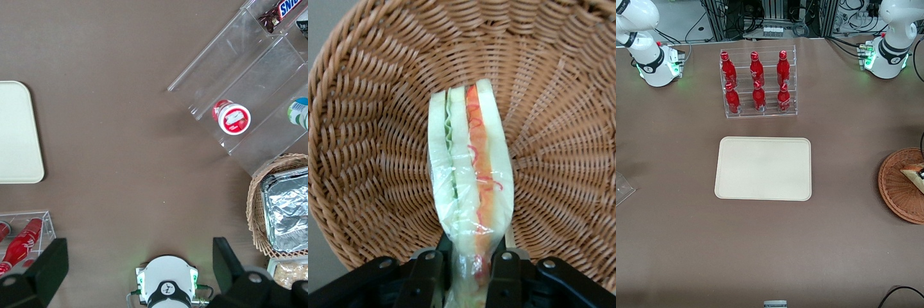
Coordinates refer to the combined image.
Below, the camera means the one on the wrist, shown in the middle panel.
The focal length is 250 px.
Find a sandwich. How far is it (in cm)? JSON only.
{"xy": [469, 185], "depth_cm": 14.0}
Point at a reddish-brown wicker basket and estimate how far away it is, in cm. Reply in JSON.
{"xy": [595, 129], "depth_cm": 22.0}
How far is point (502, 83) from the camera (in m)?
0.212
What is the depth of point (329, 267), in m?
0.273
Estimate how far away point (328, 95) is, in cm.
17.4
